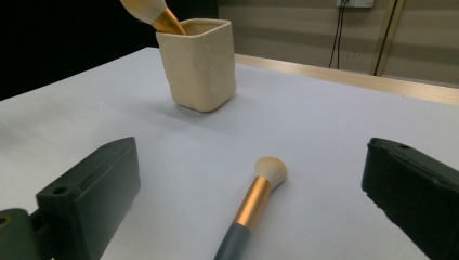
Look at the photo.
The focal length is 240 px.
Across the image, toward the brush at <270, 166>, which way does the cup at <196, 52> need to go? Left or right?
Right
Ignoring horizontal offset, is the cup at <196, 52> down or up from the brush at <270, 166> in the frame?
Up
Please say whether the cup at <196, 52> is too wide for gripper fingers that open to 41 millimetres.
Yes
